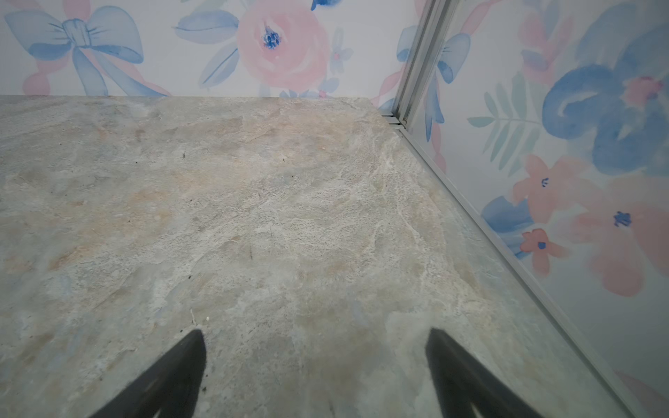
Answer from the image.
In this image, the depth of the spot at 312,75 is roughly 41.0 cm.
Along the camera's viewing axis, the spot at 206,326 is 16.6 cm out.
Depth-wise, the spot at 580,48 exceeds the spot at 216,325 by 5.9 cm.
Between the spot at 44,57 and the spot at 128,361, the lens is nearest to the spot at 128,361.
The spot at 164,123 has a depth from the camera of 32.8 cm.
